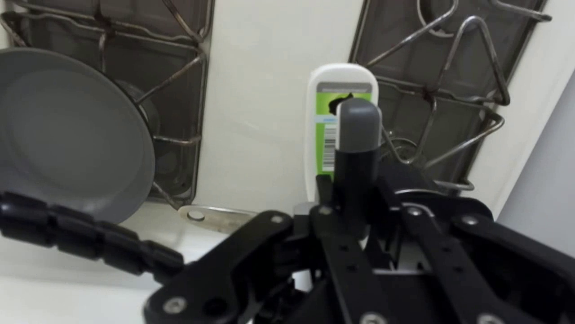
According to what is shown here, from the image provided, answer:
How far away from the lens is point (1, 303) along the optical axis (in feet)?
1.063

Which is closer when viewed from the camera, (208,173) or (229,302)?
(229,302)

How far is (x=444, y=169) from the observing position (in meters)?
0.483

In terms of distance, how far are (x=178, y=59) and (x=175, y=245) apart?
267mm

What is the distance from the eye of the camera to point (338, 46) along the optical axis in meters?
0.402

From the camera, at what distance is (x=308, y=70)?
411 millimetres

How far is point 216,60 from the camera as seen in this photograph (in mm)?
398

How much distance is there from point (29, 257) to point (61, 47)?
0.272 meters

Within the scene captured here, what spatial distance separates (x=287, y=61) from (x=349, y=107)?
28.3 centimetres

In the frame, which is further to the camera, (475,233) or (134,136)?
(134,136)

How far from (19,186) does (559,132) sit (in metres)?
0.699

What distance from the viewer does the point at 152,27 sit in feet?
1.280

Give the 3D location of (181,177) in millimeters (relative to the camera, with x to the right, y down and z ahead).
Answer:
(-150, 19, 458)

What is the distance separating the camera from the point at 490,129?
0.432 m

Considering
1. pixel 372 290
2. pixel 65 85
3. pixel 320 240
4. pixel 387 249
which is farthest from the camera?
pixel 65 85

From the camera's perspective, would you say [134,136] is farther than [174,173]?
No

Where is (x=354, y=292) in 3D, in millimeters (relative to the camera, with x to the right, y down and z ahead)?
(15, 30, 77)

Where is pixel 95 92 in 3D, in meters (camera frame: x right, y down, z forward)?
(-0.214, -0.077, 0.361)

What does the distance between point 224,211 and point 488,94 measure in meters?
0.383

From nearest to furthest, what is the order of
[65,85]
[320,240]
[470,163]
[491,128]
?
1. [320,240]
2. [65,85]
3. [491,128]
4. [470,163]

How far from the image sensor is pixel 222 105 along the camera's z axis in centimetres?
42.0

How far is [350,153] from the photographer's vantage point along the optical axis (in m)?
0.143

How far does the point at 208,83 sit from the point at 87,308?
0.910 ft
